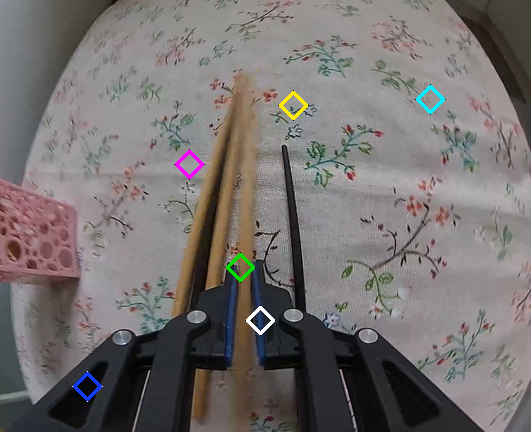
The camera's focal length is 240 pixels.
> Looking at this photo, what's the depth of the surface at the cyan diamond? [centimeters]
Around 12.0 cm
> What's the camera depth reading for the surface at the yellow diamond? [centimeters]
Around 14.0 cm
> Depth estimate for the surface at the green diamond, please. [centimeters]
Around 12.2 cm
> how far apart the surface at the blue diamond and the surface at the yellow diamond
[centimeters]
Around 16.9 cm
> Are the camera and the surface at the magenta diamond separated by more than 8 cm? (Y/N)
Y
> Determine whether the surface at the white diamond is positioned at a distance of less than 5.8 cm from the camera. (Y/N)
N
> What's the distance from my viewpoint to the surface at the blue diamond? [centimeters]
Around 4.0 cm
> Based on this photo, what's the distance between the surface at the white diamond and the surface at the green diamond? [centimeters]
Around 4.6 cm
